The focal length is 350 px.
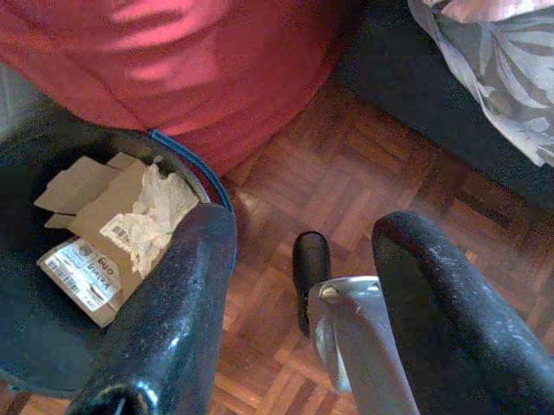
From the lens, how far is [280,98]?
1.695ft

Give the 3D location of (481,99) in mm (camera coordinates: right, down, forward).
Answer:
(267, -140, 451)

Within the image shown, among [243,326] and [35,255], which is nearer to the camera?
[35,255]

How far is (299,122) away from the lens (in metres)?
0.678

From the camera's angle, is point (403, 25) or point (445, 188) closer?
point (403, 25)

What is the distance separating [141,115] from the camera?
0.329m

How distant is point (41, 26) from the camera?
8.38 inches

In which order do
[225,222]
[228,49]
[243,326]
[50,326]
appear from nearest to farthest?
[225,222]
[228,49]
[50,326]
[243,326]

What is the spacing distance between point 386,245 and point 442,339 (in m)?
0.033

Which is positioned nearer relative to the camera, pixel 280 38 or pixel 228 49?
pixel 228 49

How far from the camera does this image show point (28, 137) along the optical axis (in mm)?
379

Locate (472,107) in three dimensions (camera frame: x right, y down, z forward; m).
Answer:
(0.271, -0.139, 0.481)

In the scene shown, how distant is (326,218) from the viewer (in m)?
0.675

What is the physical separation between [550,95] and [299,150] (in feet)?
1.285

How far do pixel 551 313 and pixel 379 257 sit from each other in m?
0.806

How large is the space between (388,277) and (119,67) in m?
0.254

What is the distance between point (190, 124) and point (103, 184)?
0.179 meters

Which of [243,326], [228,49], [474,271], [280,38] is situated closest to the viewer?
[474,271]

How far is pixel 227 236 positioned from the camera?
87 mm

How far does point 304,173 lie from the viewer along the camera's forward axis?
26.66 inches

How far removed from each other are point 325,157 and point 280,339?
36.4 cm

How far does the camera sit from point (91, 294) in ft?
1.629

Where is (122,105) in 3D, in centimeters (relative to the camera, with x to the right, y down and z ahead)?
(-13.8, -9.0, 30.9)
